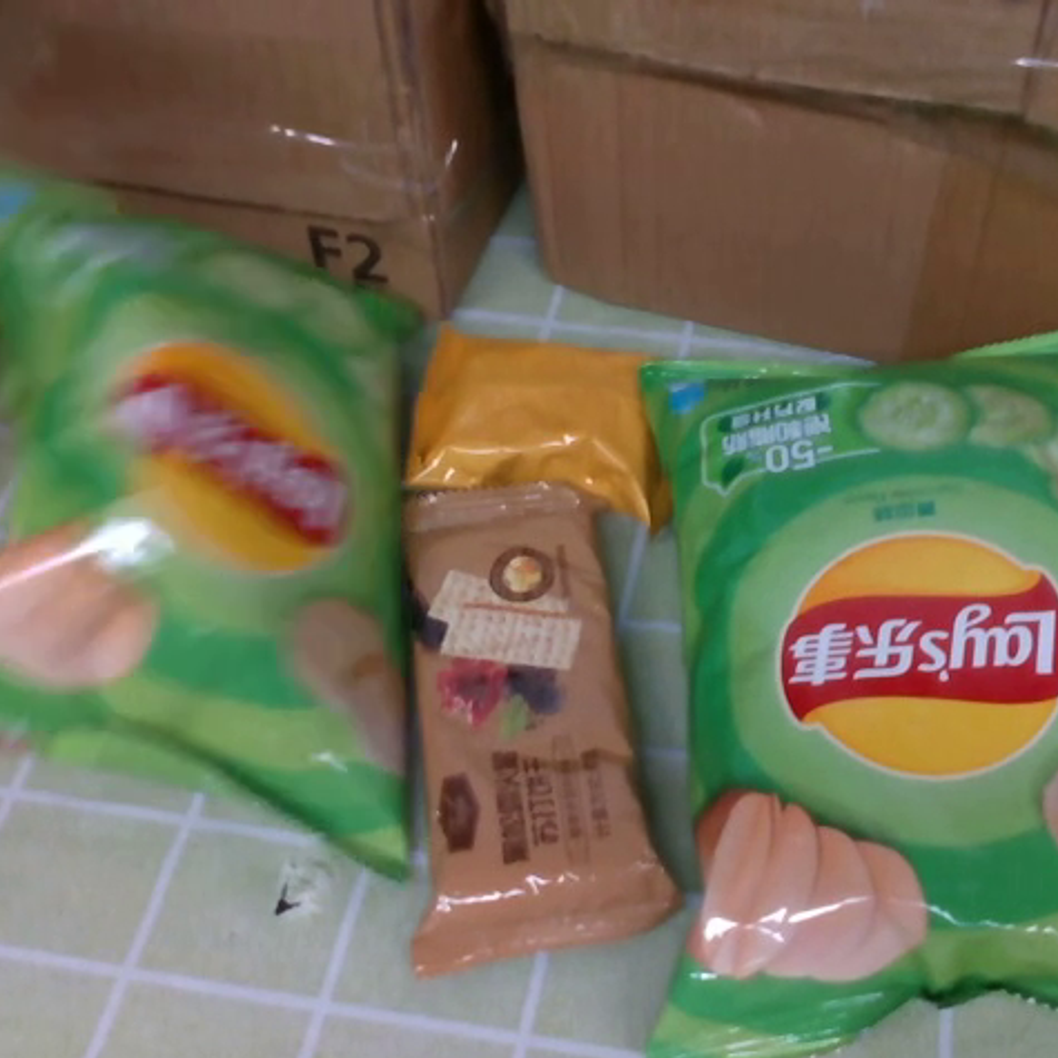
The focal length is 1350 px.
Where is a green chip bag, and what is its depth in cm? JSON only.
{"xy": [936, 756], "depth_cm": 30.1}
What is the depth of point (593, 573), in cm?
37.6
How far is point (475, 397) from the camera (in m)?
0.41
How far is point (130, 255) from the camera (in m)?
0.36
